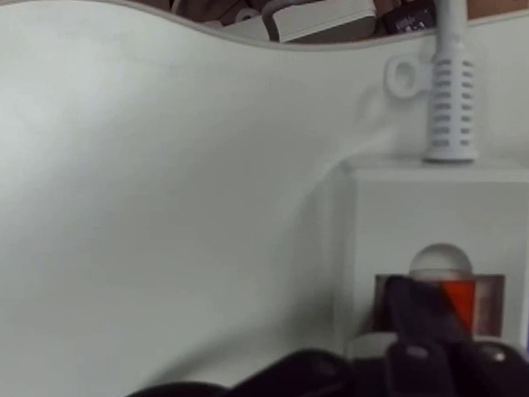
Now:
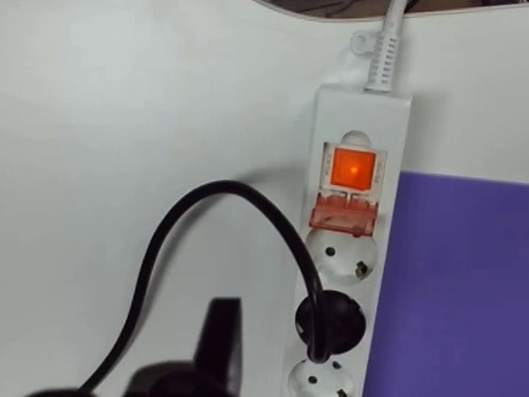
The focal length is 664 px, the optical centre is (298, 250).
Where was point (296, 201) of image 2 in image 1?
hidden
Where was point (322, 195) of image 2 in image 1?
hidden
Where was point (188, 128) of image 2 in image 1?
[84, 274]
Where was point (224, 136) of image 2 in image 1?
[155, 280]
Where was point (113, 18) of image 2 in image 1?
out of view
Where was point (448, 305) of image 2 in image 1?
out of view
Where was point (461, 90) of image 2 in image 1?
out of view
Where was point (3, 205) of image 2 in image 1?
out of view
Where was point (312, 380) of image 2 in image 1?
out of view
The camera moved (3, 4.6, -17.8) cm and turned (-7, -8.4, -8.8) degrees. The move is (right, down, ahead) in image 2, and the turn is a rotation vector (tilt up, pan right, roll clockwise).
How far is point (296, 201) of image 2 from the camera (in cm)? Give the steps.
Same point in image 1: hidden, so can't triangulate
Depth ~ 39.3 cm
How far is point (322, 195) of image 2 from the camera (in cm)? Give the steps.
Same point in image 1: hidden, so can't triangulate
Depth ~ 35.4 cm
